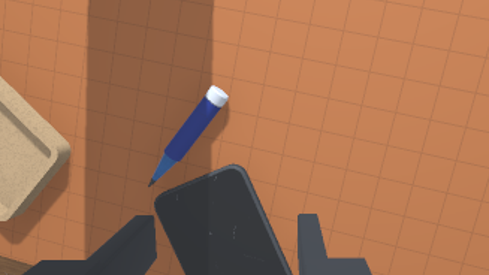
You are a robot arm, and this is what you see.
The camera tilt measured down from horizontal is 73 deg.
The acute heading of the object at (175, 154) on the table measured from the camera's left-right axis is 52 deg.
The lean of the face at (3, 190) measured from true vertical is 90 deg.
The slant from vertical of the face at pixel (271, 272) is 90 deg.
